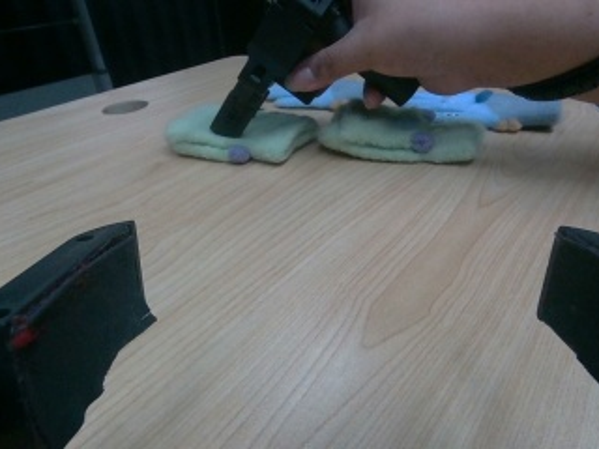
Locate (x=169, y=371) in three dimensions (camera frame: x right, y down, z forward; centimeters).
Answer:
(-5.0, 5.7, 15.7)

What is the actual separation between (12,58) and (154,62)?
0.421 m

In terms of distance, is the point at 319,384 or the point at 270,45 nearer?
the point at 319,384

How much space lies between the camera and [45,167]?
1.078 ft

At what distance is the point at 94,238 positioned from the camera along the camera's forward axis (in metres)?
0.083

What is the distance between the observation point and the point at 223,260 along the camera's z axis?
0.213 m

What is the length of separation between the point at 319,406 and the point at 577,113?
365mm

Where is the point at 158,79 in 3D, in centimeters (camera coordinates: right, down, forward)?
(-19.1, -19.7, 55.1)

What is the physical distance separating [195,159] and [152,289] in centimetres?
14.9

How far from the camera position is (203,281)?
0.200 metres

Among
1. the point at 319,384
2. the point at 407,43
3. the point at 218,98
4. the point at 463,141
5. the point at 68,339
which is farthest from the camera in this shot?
the point at 218,98

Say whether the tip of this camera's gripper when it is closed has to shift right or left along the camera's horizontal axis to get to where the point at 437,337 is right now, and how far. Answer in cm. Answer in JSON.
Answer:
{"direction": "right", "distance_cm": 4.5}

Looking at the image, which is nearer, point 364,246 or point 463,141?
point 364,246

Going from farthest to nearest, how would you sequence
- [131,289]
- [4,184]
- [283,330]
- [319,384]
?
[4,184] > [283,330] > [319,384] > [131,289]

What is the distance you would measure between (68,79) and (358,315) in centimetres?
143.4

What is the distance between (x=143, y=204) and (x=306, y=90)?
13.4 centimetres

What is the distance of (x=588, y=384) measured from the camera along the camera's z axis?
141 mm

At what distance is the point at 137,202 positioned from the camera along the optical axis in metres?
0.270

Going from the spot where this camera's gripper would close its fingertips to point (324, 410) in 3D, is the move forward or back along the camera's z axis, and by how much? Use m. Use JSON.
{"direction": "forward", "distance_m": 0.027}

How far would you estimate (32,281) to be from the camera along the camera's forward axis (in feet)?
0.216

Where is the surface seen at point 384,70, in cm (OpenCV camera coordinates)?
(5.4, -9.7, 25.5)

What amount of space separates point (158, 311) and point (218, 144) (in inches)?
6.29

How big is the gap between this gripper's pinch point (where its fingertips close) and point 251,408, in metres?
0.070

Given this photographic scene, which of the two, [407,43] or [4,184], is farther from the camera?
[4,184]

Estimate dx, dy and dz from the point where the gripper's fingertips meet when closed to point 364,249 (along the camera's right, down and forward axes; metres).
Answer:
(0.023, 0.006, 0.100)

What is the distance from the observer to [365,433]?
0.133 metres

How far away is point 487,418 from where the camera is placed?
0.440 ft
